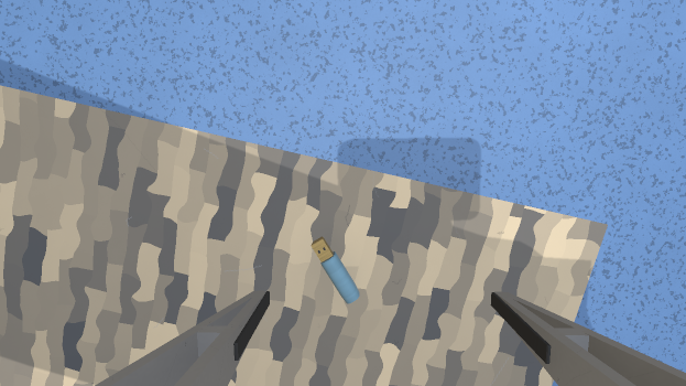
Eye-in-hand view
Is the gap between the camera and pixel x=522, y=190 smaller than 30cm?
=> Yes
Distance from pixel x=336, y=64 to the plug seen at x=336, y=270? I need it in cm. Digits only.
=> 11.8
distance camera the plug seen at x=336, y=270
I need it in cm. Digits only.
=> 17.0
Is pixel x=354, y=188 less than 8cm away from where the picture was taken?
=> No
